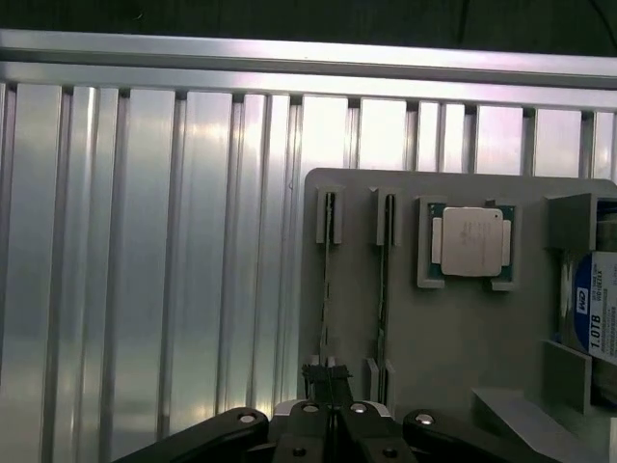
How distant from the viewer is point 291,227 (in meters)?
0.259

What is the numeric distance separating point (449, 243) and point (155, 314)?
0.199 metres

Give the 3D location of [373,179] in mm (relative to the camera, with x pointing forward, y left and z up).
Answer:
(251, -44, 37)

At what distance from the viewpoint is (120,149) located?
26.1 centimetres

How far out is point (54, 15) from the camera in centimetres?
110.5

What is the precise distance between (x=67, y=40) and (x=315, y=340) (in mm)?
267

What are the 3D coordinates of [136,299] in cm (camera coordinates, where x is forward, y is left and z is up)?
(25.8, 11.7, -4.3)

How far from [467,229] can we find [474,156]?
56 millimetres

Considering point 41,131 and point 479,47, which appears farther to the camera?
point 479,47

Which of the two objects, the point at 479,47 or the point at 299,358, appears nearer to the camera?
the point at 299,358

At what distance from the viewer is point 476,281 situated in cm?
24.7

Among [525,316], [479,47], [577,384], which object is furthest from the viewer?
[479,47]

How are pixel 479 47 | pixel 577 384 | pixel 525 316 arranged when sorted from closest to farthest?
1. pixel 577 384
2. pixel 525 316
3. pixel 479 47

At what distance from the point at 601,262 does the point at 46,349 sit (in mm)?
352

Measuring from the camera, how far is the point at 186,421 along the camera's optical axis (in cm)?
25.7

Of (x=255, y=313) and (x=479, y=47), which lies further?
(x=479, y=47)

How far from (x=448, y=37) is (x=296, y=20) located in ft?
1.472

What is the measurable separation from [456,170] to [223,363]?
0.675 ft

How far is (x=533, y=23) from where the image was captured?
110.8 centimetres

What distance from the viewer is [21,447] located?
257 millimetres

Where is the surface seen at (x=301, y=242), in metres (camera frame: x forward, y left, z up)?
(0.257, 0.004, -0.004)

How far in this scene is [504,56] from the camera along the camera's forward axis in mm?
258

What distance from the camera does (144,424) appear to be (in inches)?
10.13
